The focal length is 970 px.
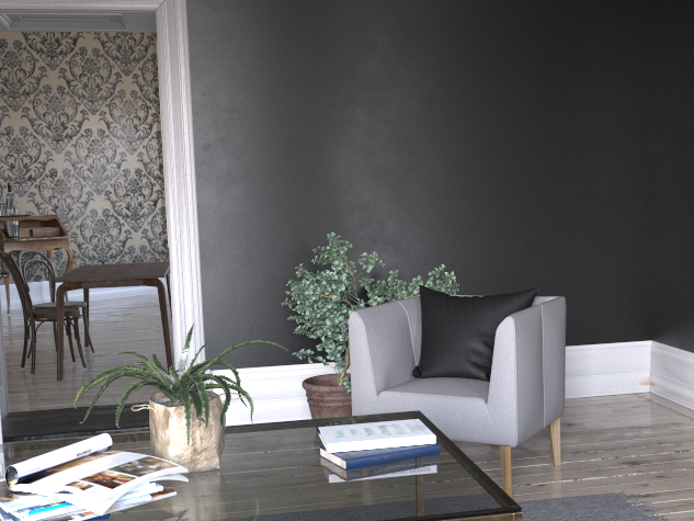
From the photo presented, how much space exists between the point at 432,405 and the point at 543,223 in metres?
2.20

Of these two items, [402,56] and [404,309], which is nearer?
[404,309]

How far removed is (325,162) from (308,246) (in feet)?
1.63

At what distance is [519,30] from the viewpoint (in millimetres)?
5850

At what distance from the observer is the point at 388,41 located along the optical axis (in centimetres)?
574

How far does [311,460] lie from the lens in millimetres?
2724

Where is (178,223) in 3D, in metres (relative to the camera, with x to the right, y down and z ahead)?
(-0.95, -0.21, 5.62)

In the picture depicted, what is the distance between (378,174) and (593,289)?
5.06 feet

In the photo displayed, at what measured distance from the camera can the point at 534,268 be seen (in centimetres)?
595

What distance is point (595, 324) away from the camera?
19.8 feet

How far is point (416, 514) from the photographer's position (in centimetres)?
220

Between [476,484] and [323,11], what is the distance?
3.85 metres

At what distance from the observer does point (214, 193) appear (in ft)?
18.5

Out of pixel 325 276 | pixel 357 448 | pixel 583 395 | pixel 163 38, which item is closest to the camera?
pixel 357 448

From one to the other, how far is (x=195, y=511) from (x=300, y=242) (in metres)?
3.49

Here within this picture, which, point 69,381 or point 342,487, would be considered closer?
point 342,487

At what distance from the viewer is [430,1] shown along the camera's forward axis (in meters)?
5.76

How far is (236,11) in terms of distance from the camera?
561cm

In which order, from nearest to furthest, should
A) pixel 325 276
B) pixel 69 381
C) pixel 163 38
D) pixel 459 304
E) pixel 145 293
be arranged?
pixel 459 304 → pixel 325 276 → pixel 163 38 → pixel 69 381 → pixel 145 293

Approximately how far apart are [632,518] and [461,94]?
294 cm

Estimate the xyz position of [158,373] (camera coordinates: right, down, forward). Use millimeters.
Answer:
(-509, 307, 2675)

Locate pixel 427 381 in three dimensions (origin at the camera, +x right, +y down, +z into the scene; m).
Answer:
(0.36, 0.54, 4.30)

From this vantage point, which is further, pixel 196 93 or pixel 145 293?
pixel 145 293
